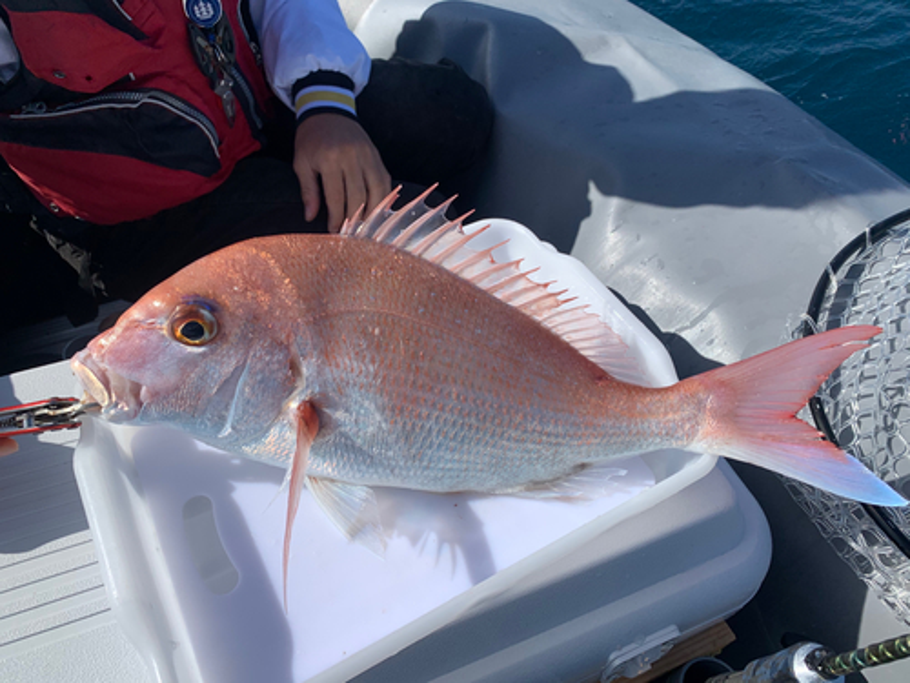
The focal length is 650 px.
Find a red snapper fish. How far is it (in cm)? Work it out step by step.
Location: (437, 372)
Edge pixels: (102, 336), (903, 503)
Span in pixels = sqrt((903 - 102)^2 + (503 - 336)^2) = 818 px
Physical span ≈ 62.8 cm
Distance from the camera = focal length * physical span / span in pixels = 650 * 62.8 / 818 = 49.9 cm
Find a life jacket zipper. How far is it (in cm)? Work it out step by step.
Location: (131, 102)
Edge pixels: (11, 115), (213, 124)
Span in pixels = sqrt((213 - 11)^2 + (124 - 115)^2) = 202 px
Physical span ≈ 21.5 cm
Distance from the camera = focal length * physical span / span in pixels = 650 * 21.5 / 202 = 69.2 cm
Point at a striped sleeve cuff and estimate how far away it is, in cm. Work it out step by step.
Location: (323, 95)
Edge pixels: (292, 97), (352, 93)
Span in pixels = sqrt((352 - 292)^2 + (97 - 93)^2) = 60 px
Physical span ≈ 7.1 cm
Distance from the camera = focal length * physical span / span in pixels = 650 * 7.1 / 60 = 76.9 cm
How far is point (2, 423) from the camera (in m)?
0.508
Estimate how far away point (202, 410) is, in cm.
47.6
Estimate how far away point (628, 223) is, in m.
0.797
